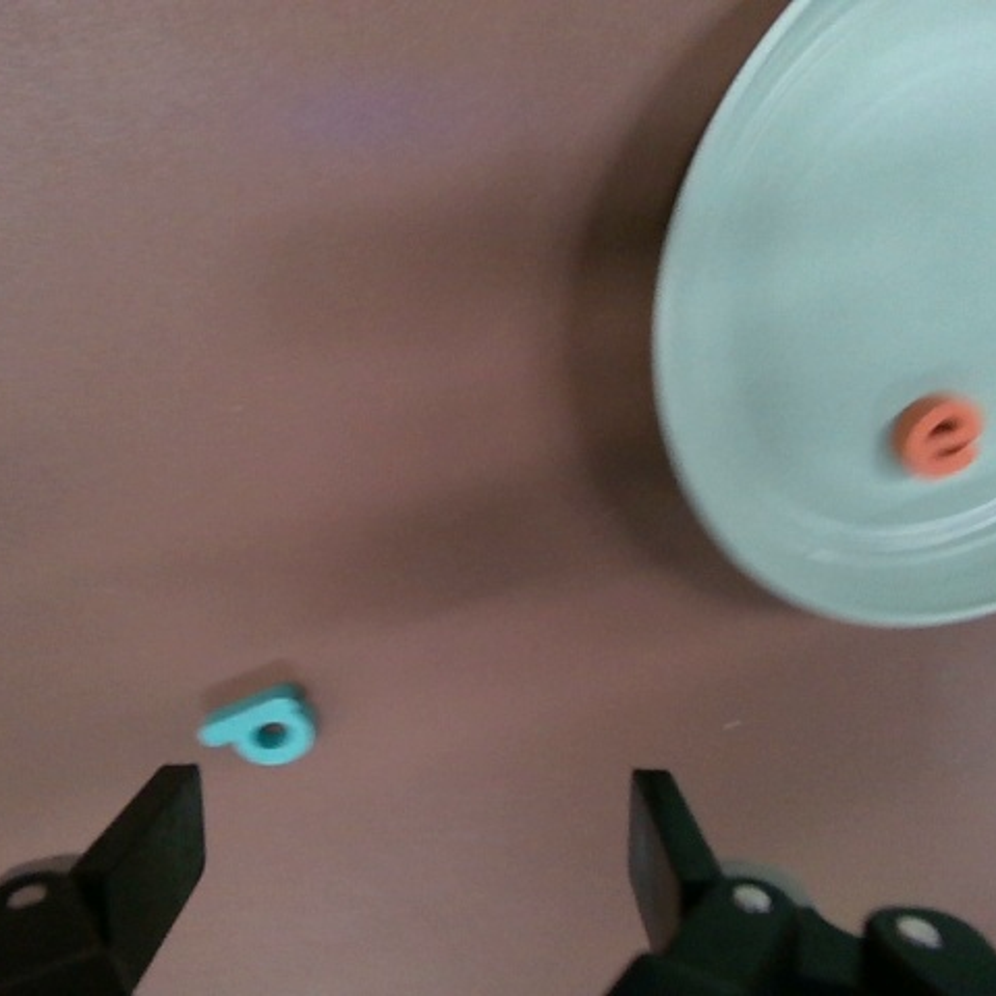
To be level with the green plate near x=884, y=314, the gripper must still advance 8cm.
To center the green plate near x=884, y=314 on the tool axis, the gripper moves 13cm to the right and 11cm up.
